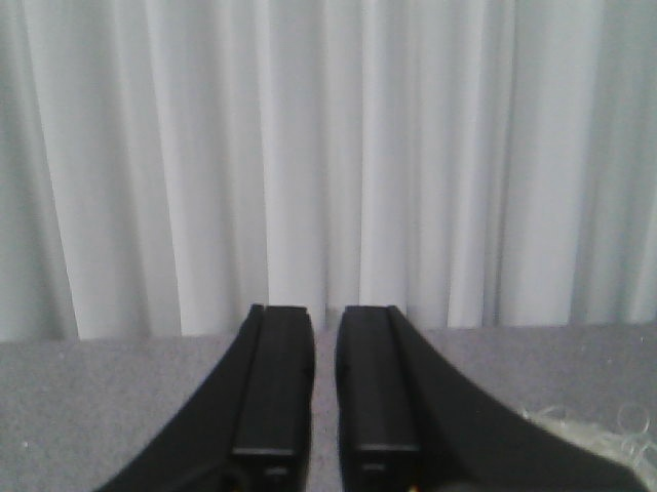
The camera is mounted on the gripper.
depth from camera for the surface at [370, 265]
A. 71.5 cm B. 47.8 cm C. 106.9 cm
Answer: A
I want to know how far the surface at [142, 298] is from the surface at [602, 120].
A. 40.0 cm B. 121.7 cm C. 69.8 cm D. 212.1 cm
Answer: C
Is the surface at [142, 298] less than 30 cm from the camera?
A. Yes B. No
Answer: B
